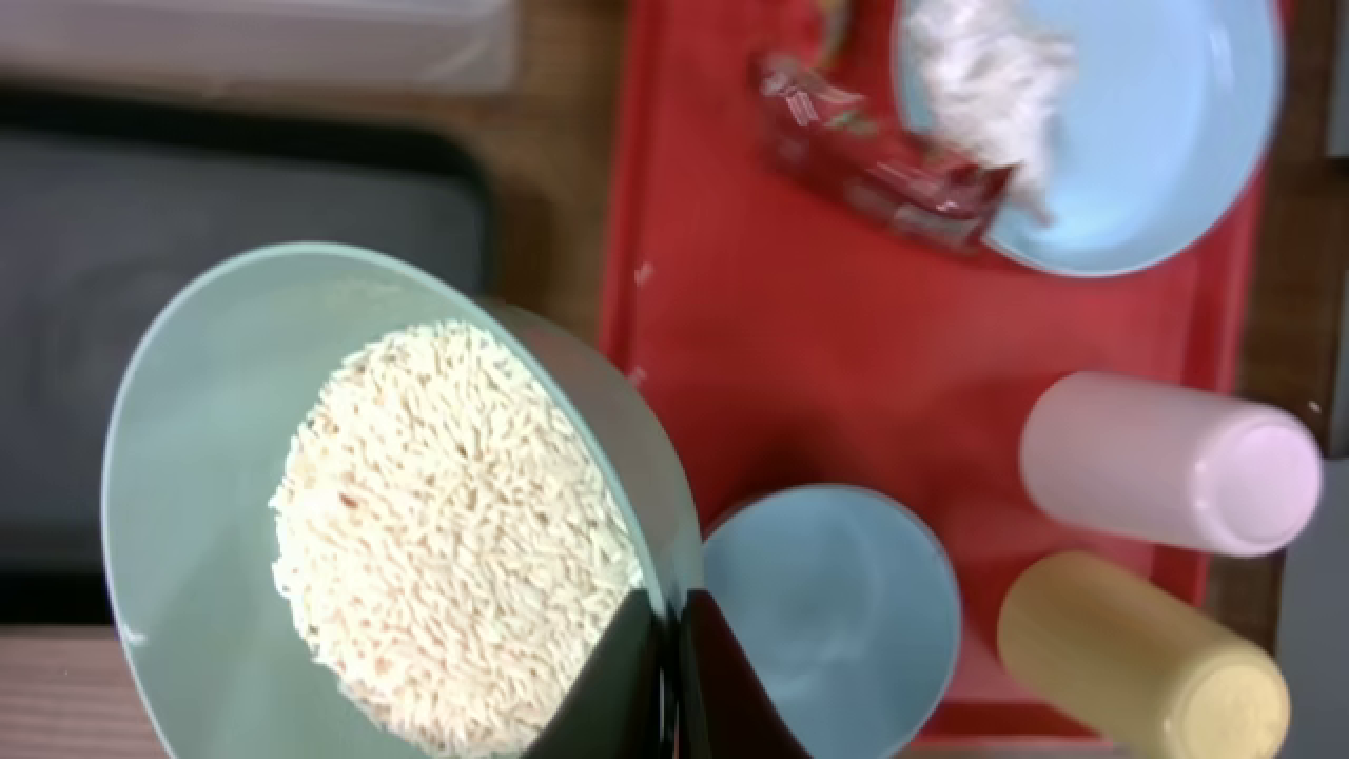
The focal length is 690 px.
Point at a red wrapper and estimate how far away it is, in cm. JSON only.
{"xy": [873, 165], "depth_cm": 26.3}
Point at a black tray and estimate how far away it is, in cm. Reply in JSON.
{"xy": [148, 188], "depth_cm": 26.5}
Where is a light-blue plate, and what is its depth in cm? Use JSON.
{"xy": [1164, 127], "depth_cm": 32.0}
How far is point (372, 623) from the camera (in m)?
0.136
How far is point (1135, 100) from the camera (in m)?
0.317
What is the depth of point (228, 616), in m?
0.137
